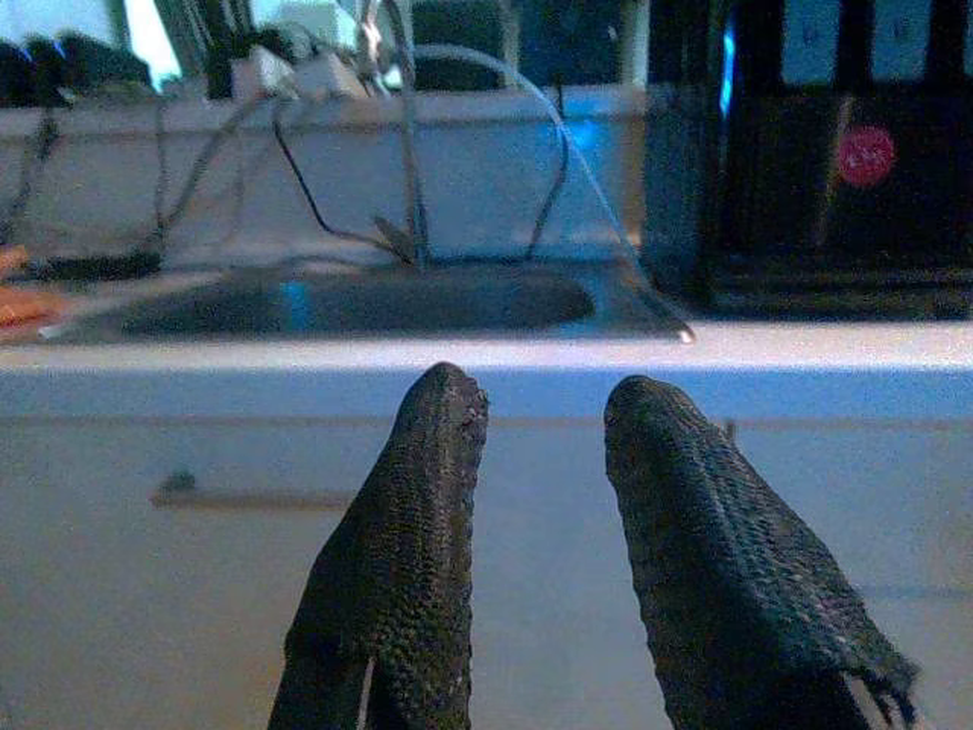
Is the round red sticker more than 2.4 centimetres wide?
Yes
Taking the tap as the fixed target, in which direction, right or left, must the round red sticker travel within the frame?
left
